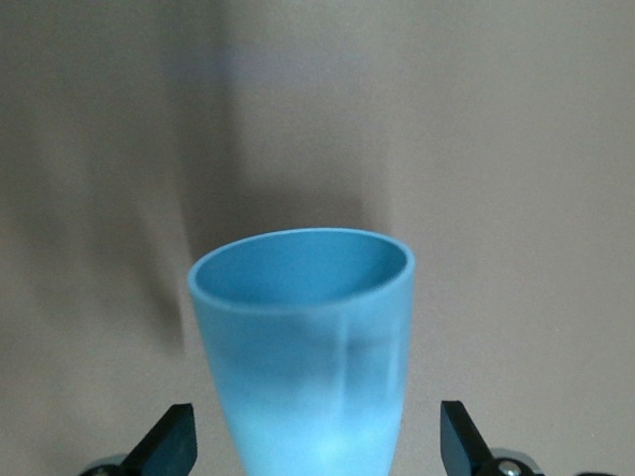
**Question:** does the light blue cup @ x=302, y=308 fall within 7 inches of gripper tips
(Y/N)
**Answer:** Y

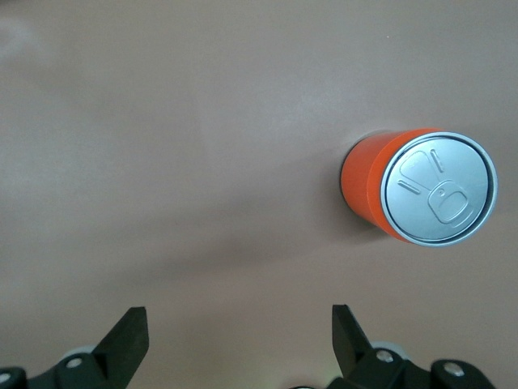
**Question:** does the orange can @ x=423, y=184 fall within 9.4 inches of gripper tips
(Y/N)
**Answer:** N

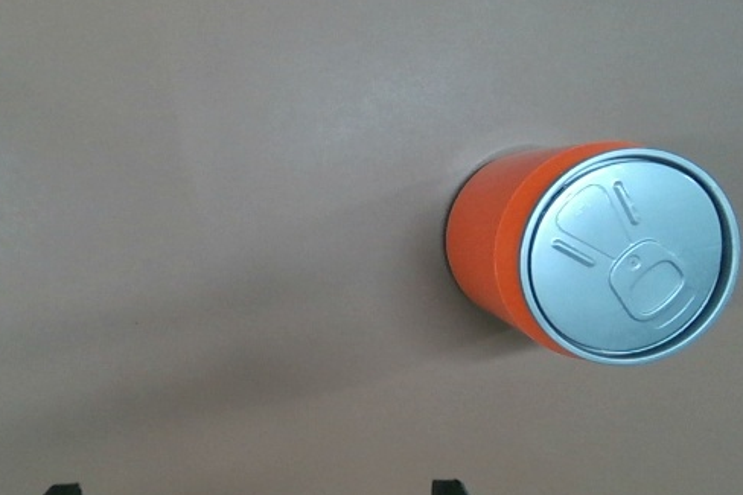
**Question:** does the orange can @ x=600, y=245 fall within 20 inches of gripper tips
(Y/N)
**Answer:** Y

